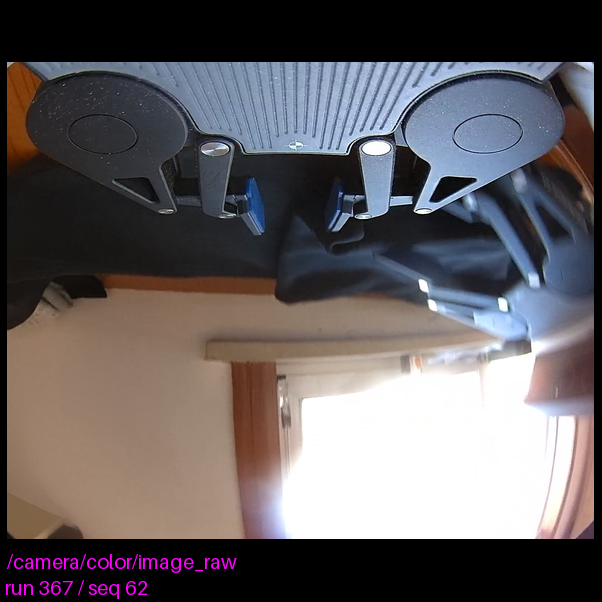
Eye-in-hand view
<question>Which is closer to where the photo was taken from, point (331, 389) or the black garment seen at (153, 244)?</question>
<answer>It looks like the black garment seen at (153, 244) is nearer.</answer>
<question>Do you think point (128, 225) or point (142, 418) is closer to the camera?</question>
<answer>The nearer one is point (128, 225).</answer>
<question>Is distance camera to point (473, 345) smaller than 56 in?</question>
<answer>Yes</answer>
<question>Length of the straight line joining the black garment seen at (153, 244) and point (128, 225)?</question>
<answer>About 1.7 in.</answer>
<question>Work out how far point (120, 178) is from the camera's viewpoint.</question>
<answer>Somewhere near 2.4 in.</answer>
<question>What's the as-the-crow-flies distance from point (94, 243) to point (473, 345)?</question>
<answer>approx 30.4 in</answer>
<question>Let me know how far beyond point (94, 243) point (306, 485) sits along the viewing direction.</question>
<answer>Point (306, 485) is farther by 11.4 in.</answer>
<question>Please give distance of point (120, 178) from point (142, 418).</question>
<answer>About 18.1 in apart.</answer>
